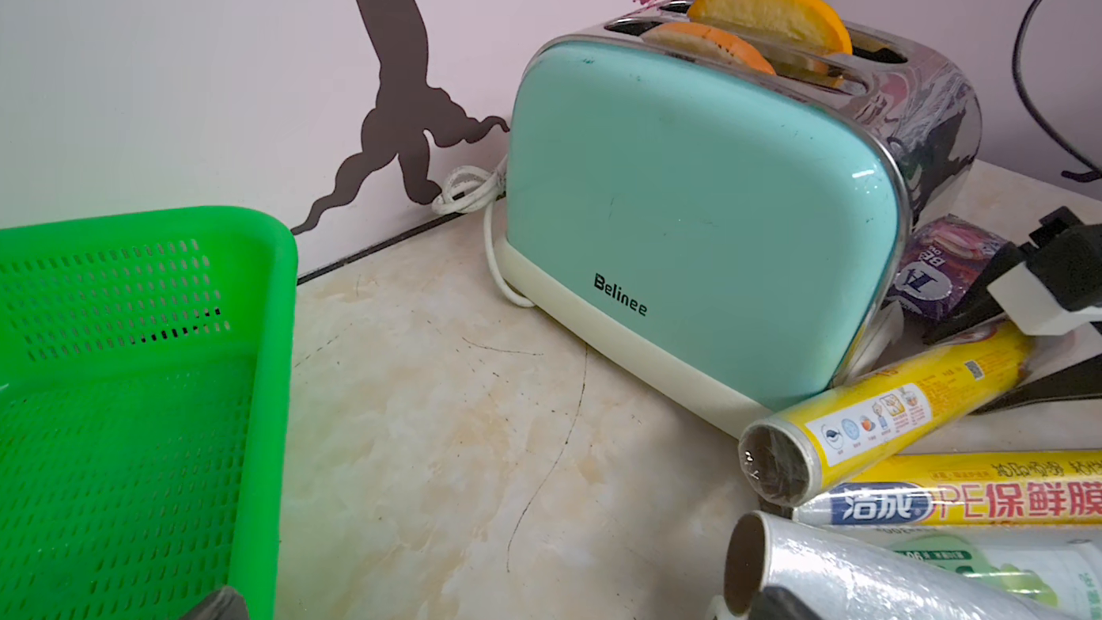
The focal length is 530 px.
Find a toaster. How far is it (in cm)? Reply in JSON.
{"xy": [719, 195], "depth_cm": 27.7}
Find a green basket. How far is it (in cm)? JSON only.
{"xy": [7, 416], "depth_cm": 34.6}
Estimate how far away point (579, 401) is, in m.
0.366
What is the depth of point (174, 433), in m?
0.335
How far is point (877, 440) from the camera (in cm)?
27.2
